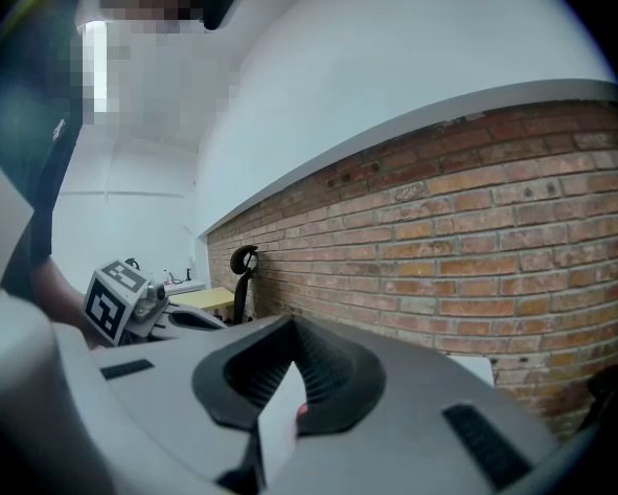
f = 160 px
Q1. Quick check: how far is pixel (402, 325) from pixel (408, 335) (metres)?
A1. 0.038

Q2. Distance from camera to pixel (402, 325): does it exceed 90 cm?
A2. no

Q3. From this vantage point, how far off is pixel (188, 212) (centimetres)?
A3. 202.9

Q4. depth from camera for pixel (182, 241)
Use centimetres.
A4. 194.1

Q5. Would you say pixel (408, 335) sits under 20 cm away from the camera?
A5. no

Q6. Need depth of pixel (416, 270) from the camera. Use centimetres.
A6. 41.7

